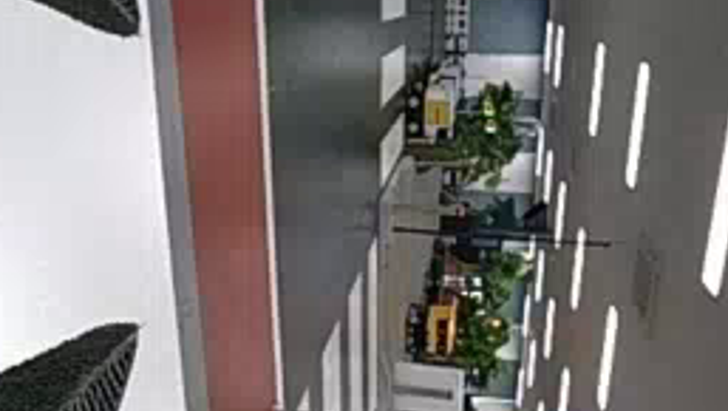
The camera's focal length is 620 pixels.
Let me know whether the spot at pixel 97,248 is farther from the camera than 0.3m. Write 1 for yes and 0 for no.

1

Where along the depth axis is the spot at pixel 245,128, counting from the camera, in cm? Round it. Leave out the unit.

289

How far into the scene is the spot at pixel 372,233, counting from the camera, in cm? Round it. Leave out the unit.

661

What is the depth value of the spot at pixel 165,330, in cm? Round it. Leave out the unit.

59

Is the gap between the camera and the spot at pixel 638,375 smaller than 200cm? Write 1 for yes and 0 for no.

0

